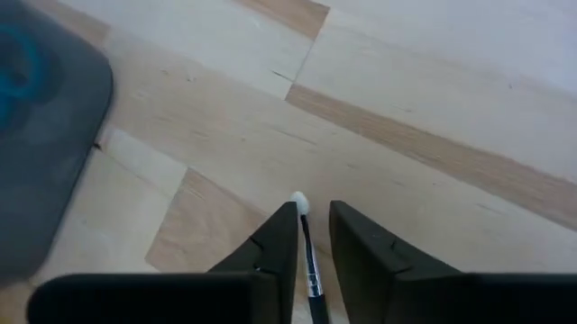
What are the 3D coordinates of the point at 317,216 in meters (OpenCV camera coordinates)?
(0.011, 0.021, 0.117)

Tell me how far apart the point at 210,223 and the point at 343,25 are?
0.101 meters

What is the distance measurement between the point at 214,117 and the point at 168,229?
54 millimetres

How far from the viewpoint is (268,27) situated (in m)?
0.129

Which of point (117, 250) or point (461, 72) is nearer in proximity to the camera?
point (461, 72)

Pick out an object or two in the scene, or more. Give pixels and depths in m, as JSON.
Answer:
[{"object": "paintbrush", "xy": [306, 247], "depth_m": 0.116}, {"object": "table", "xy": [433, 100], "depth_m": 0.112}]

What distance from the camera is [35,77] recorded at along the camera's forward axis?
5.71 inches

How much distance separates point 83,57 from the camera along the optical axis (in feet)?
0.478

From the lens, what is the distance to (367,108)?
0.117 metres

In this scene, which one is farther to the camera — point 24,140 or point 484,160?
point 24,140

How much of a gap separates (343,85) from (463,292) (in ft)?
0.313

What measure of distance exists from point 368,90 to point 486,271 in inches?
3.12

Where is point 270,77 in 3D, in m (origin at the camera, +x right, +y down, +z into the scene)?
(-0.009, -0.038, 0.127)

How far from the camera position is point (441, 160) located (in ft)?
0.357

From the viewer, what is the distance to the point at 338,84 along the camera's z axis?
120 millimetres

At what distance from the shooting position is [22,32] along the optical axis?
149mm

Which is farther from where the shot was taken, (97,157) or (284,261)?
(97,157)

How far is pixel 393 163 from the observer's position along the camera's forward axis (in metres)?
0.112
